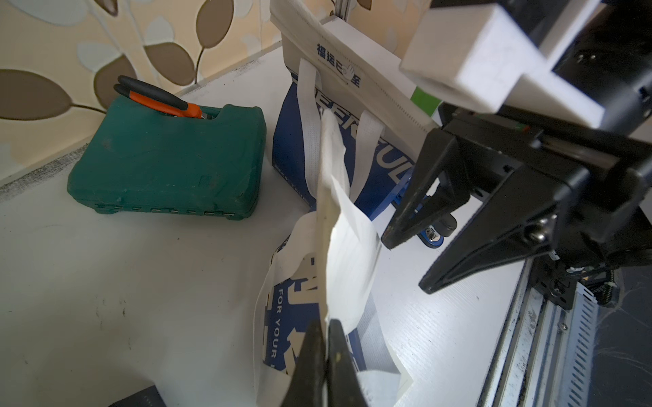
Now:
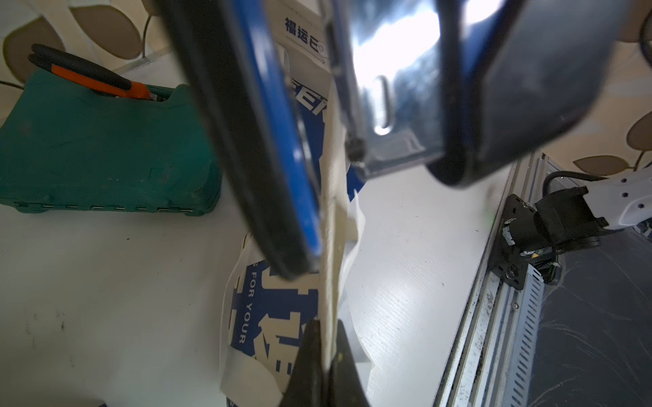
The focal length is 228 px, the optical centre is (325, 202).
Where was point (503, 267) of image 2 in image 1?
[546, 283]
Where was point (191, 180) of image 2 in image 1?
[234, 187]
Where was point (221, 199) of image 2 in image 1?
[258, 206]
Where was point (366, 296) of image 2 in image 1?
[395, 305]
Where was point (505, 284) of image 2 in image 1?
[550, 302]
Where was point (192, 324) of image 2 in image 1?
[230, 320]
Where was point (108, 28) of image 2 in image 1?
[171, 61]
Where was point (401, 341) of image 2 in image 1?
[433, 354]
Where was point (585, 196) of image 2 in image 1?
[640, 204]
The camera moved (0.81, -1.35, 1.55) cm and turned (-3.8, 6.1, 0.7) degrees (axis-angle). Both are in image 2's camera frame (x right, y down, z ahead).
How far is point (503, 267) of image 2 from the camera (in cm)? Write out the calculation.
Match in image 1: (546, 283)
Lens distortion: small
Without the rotation = (546, 283) rotated by (3.8, -6.1, -0.7) degrees = (500, 258)
Shift in y = 258 - 267 = -9 px, too small to triangulate
Depth by eye ≈ 42.4 cm
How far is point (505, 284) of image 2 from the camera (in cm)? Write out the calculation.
Match in image 1: (550, 302)
Lens distortion: small
Without the rotation = (550, 302) rotated by (3.8, -6.1, -0.7) degrees = (503, 274)
Shift in y = 274 - 284 = -10 px
Pixels from centre = 274 - 202 = 72 px
Depth = (focal length * move down - pixels from centre * move ahead) / shift = (228 * (-1.35) - 72 * 1.55) / (-10) = (-307.8 - 111.6) / (-10) = -419.4 / (-10) = 41.9 cm
